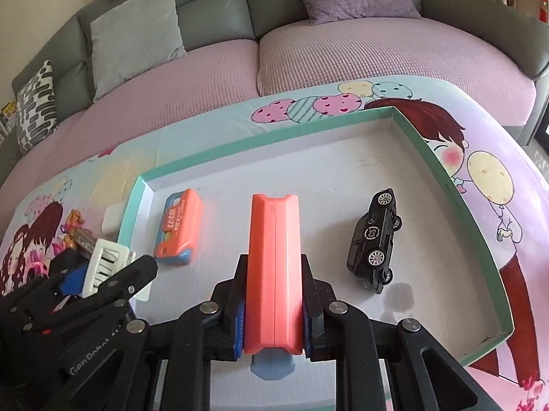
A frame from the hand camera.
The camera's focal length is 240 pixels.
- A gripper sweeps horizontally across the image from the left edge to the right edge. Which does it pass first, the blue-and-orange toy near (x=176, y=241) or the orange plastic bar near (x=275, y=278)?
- the blue-and-orange toy
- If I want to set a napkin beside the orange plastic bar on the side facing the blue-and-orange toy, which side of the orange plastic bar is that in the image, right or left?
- left
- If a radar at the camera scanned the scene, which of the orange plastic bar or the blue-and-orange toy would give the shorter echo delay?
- the orange plastic bar
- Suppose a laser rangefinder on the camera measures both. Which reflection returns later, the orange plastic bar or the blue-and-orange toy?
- the blue-and-orange toy
